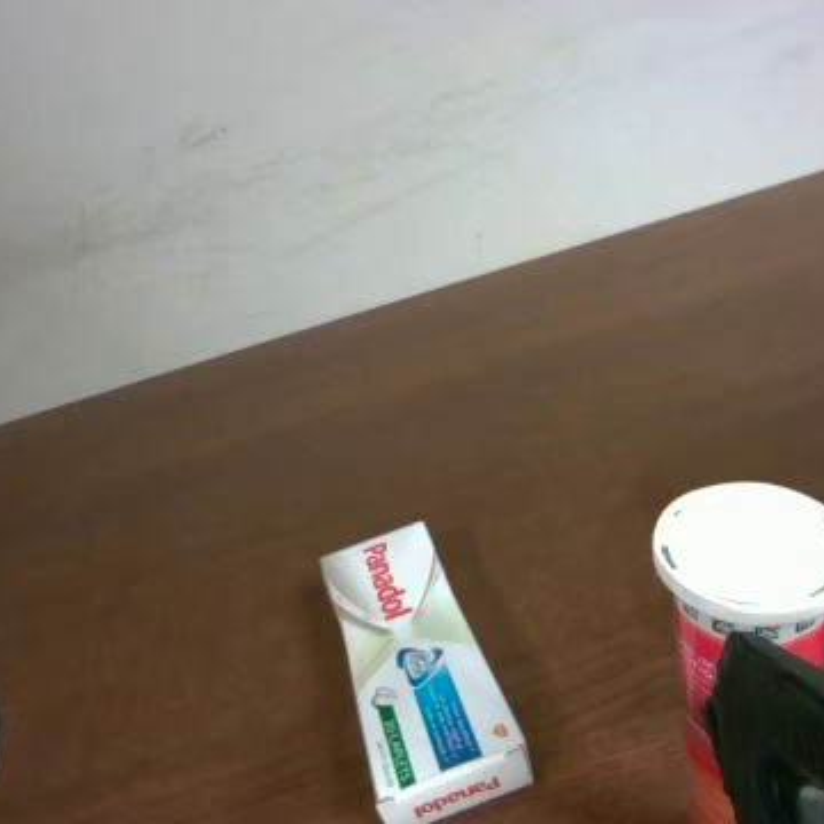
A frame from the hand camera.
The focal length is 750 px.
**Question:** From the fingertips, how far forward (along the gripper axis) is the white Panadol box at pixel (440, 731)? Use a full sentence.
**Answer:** The remaining forward travel before the fingers are even with the white Panadol box is 105 millimetres.

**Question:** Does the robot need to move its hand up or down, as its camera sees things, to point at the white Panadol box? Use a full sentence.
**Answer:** Judging by the wrist camera, the tool tip reaches alignment with the white Panadol box by moving down.

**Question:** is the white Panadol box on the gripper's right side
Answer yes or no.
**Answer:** yes

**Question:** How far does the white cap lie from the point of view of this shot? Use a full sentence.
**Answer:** In camera coordinates, the white cap has a depth of 143 millimetres.

